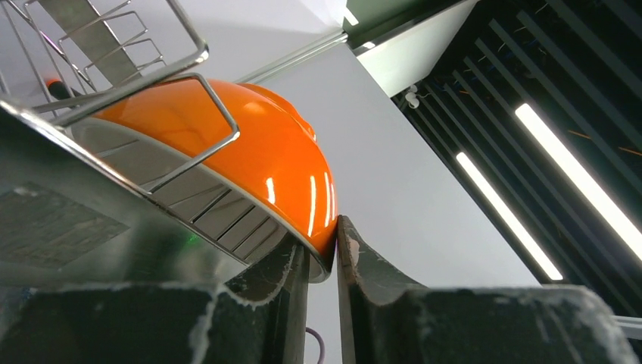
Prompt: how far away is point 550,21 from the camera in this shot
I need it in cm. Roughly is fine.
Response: The camera is separated from point 550,21 by 169 cm.

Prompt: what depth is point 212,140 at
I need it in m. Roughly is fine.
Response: The distance between the lens and point 212,140 is 0.10 m.

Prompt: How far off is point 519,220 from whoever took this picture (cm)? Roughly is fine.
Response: Looking through the camera, point 519,220 is about 256 cm away.

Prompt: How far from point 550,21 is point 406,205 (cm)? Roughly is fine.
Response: Measured in 3D, the distance from point 406,205 to point 550,21 is 155 cm.

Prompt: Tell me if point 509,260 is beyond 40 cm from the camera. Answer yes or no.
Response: Yes

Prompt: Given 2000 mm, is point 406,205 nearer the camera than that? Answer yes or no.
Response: Yes

